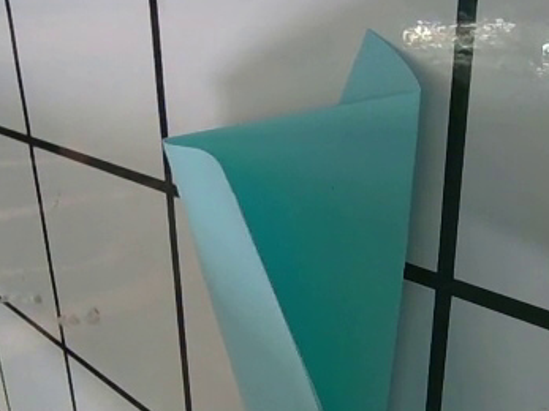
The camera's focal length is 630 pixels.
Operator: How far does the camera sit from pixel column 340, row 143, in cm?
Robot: approx. 14.2 cm
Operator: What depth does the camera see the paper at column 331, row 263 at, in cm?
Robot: approx. 15.2 cm
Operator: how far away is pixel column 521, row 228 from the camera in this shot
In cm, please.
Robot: approx. 11.4 cm
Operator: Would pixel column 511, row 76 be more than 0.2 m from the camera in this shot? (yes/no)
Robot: no
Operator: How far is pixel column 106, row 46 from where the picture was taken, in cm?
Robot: approx. 20.5 cm
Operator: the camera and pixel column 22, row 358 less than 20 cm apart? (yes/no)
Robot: no
